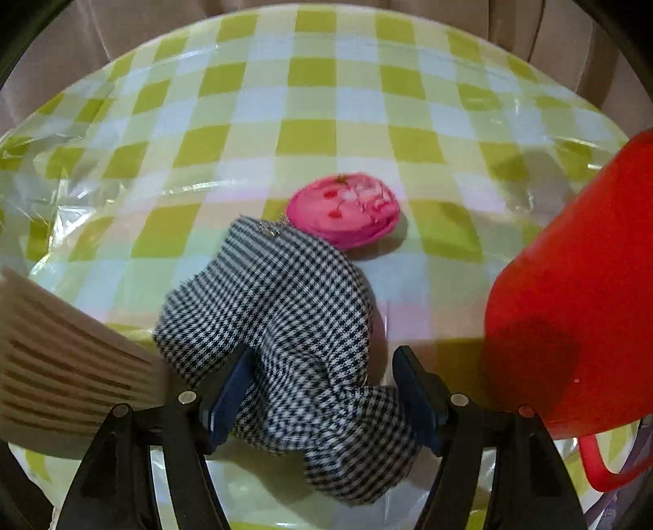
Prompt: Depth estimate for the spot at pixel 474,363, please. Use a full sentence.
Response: In camera coordinates, the spot at pixel 474,363 has a depth of 12.4 centimeters.

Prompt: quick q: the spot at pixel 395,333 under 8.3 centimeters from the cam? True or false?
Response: false

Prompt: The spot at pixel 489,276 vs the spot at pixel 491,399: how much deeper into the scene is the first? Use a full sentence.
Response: The offset in depth of the spot at pixel 489,276 relative to the spot at pixel 491,399 is 4.0 centimeters.

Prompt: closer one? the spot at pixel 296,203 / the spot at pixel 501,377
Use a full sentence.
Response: Depth-wise, of the spot at pixel 296,203 and the spot at pixel 501,377, the nearer is the spot at pixel 501,377.

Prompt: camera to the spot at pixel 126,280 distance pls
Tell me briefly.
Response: The spot at pixel 126,280 sits 15.0 centimeters from the camera.

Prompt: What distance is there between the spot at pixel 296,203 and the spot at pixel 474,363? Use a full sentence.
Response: In the real scene, the spot at pixel 296,203 and the spot at pixel 474,363 are separated by 14.9 centimeters, point to point.

